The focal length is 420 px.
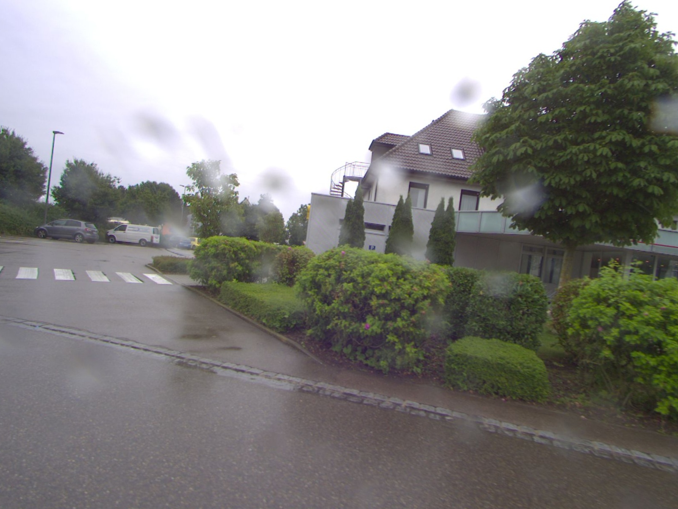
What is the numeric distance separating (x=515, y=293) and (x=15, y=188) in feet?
118

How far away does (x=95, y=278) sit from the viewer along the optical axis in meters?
11.5

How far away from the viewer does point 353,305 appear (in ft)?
20.1

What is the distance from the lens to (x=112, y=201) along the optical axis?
39.5 metres

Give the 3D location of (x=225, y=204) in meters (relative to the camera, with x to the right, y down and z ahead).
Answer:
(-4.53, -1.90, 16.74)

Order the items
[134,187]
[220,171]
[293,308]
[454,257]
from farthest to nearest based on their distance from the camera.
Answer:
1. [134,187]
2. [454,257]
3. [220,171]
4. [293,308]

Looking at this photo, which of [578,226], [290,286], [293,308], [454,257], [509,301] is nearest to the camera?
[509,301]

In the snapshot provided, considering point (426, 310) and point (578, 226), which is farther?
point (578, 226)

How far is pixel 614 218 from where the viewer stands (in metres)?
8.96

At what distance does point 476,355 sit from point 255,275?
699 cm

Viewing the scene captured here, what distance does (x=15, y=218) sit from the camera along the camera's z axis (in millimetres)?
29411

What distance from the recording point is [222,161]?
53.5 ft

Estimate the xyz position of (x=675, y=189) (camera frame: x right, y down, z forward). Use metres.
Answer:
(6.67, -1.23, 8.26)

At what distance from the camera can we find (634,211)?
8.97m

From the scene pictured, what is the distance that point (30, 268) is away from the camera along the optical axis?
12.0 metres

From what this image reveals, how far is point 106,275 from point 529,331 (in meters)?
11.7

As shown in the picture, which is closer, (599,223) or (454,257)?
(599,223)

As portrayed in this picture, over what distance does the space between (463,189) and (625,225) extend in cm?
1577

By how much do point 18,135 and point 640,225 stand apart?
41.3 metres

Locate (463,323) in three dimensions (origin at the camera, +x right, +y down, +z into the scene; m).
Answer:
(2.48, 1.33, 8.26)

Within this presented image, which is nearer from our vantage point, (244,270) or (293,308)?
(293,308)

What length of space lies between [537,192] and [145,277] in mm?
11204

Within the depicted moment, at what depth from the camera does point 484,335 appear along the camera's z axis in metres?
6.99
